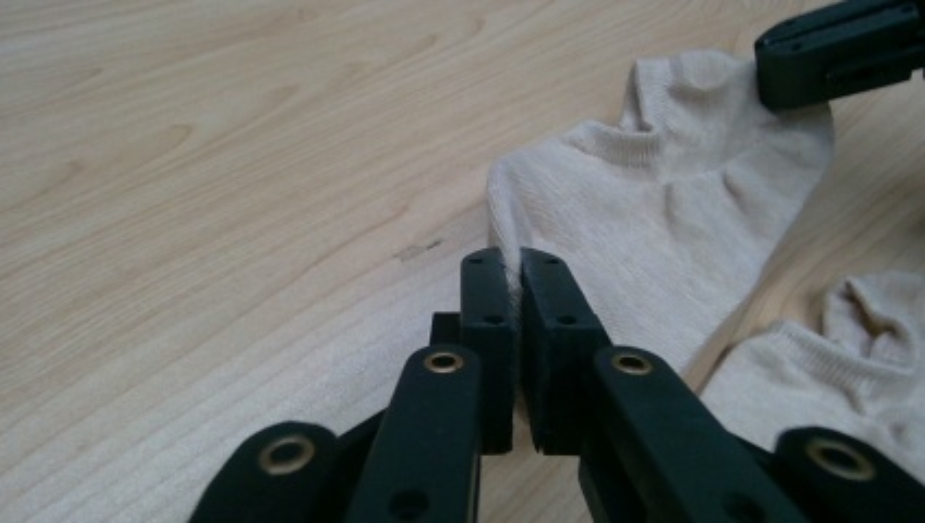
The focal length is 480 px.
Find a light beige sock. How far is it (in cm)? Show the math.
Position in the image: (659, 199)
Endpoints: (565, 135), (764, 260)
Span in the image = sqrt((764 - 565)^2 + (260 - 135)^2) = 235 px
Real span: about 8.2 cm
Depth = focal length * real span / span in the image = 480 * 8.2 / 235 = 16.7 cm
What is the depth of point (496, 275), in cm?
9.7
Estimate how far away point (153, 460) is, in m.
0.126
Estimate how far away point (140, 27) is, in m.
0.244
